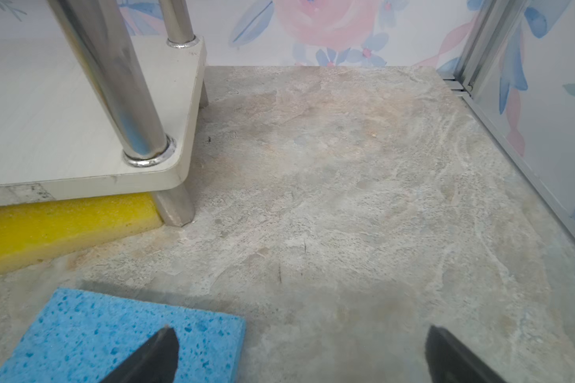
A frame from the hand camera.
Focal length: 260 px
**Would someone who claims the tan-yellow sponge seen at 18,235 lies left of the image centre be mistaken? Format: JSON**
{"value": "no"}

**Sorting the blue sponge seen at 89,328 and the tan-yellow sponge seen at 18,235 by pixel row counted from the top, largest first, which ends up first in the list: the blue sponge seen at 89,328 or the tan-yellow sponge seen at 18,235? Format: JSON**
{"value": "the blue sponge"}

**If the camera pans left, will the tan-yellow sponge seen at 18,235 drift toward the middle of the frame? Format: JSON**
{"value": "yes"}

